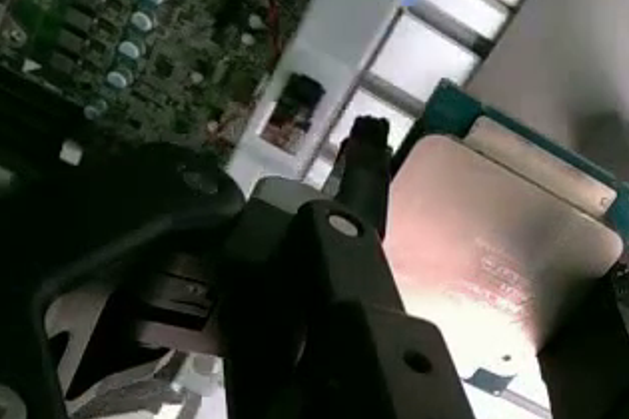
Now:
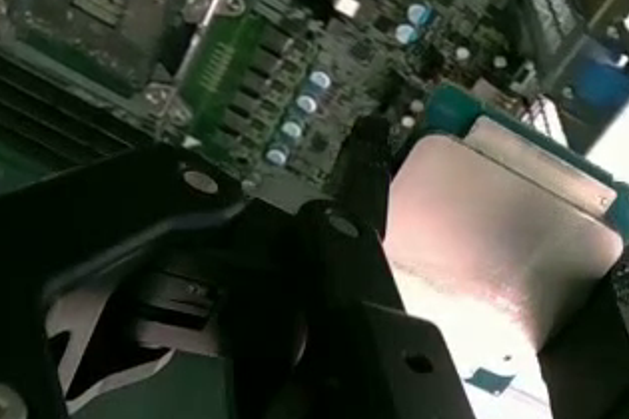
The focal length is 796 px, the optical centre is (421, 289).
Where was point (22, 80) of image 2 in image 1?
out of view
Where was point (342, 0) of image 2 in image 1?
out of view
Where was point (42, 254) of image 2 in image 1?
on the gripper
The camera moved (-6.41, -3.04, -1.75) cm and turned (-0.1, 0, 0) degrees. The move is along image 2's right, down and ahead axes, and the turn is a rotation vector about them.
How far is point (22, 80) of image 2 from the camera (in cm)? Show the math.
Match in image 1: out of view, so can't triangulate
Depth ~ 33.8 cm
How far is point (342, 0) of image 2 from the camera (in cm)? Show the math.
Match in image 1: out of view, so can't triangulate
Depth ~ 30.0 cm
